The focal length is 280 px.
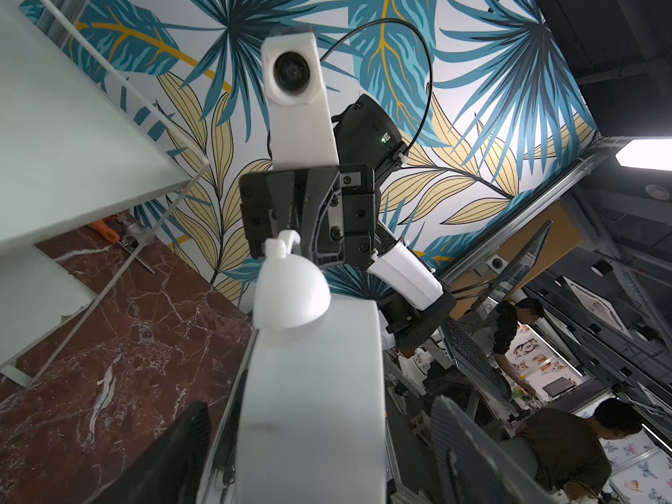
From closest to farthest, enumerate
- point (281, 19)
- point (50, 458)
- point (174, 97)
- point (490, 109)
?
point (50, 458) → point (281, 19) → point (174, 97) → point (490, 109)

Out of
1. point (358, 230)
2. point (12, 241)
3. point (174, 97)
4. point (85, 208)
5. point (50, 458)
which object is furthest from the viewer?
point (174, 97)

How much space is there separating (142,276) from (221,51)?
48.5cm

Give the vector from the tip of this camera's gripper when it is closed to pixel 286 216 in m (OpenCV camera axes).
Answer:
(-0.022, -0.068, 0.060)

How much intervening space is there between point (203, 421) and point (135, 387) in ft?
1.516

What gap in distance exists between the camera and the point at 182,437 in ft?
0.247

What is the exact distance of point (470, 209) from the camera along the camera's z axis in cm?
75.5

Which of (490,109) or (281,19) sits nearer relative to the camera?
(281,19)

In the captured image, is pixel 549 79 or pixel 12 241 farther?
pixel 549 79

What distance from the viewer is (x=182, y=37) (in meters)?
0.587

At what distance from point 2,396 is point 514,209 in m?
1.003

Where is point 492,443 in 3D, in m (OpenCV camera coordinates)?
(0.040, 0.046, 0.074)

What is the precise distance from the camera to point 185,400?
47.9 centimetres

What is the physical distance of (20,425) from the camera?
0.998ft

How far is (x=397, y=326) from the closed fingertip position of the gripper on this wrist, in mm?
426

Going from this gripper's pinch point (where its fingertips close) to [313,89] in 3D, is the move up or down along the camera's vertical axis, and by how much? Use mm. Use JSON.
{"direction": "up", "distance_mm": 142}

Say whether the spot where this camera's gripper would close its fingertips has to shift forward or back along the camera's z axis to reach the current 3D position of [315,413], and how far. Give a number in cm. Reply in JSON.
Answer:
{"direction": "back", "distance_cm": 1.7}

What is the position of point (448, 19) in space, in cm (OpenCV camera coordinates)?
(23.2, -45.3, 60.1)

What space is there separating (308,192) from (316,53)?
73mm

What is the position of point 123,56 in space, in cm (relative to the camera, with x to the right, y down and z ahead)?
(-47.1, -40.4, 59.3)

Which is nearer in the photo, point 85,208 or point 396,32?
point 85,208

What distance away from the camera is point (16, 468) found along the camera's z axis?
11.12 inches

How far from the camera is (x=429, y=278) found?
0.451 m

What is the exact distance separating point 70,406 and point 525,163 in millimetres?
976

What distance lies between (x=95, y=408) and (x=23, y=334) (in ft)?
0.677

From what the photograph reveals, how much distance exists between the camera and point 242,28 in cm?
58.7

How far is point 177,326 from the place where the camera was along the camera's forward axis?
565 millimetres
